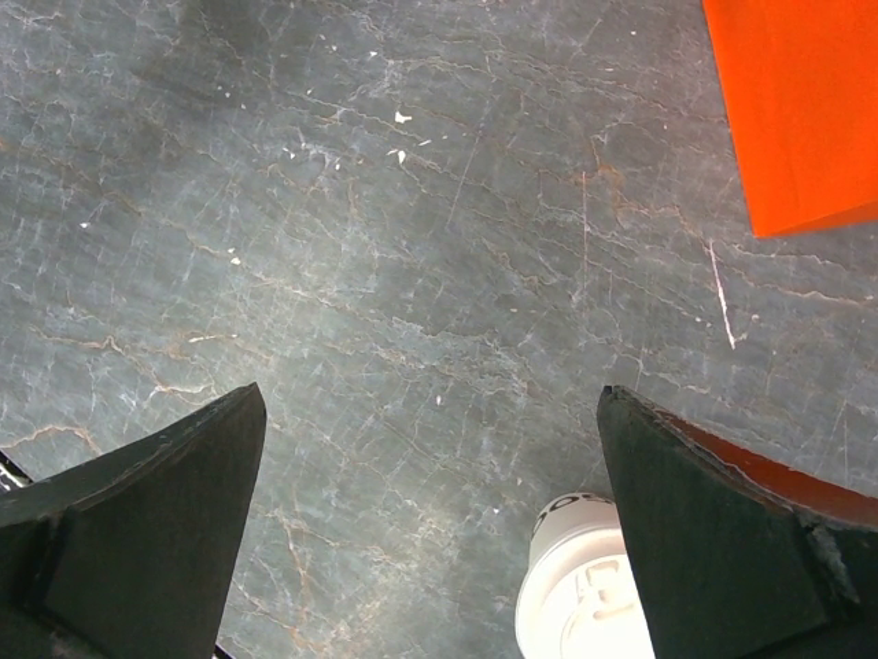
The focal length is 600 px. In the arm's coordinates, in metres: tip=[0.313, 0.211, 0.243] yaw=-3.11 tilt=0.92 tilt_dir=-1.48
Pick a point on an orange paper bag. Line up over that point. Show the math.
Orange paper bag: at (873, 85)
Where the gripper would land: (460, 367)
Offset right in the image ≈ 0.173 m
Offset up in the image ≈ 0.120 m
Image right, in the arm's axes = (cos(yaw), sin(yaw)) = (cos(-3.11), sin(-3.11)) = (-1.000, -0.032)
Image up, in the arm's axes = (-sin(yaw), cos(yaw)) = (0.032, -1.000)
Move = offset right · image right + offset up · image up = 0.173 · (-1.000, -0.032) + 0.120 · (0.032, -1.000) = (-0.169, -0.126) m
Goal = tip + move = (0.313, 0.211) + (-0.169, -0.126) = (0.144, 0.085) m
Length of the move = √((-0.169)² + (-0.126)²) = 0.211 m
Lined up before moving (within 0.02 m)? 0.211 ≥ 0.02, so no
